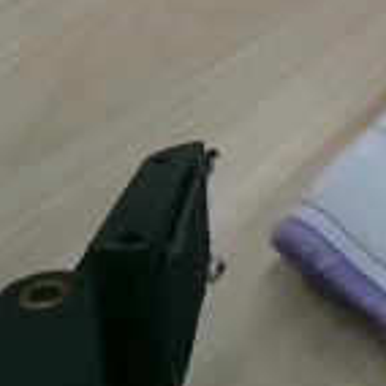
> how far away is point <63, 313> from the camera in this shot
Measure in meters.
0.068m.
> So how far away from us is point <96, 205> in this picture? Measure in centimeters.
Its depth is about 16.6cm.
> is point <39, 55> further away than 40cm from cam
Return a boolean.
False
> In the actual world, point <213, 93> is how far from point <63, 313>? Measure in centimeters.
Estimated: 12.5cm.
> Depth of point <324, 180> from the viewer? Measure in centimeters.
Looks like 15.9cm.
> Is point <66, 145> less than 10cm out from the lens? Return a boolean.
False
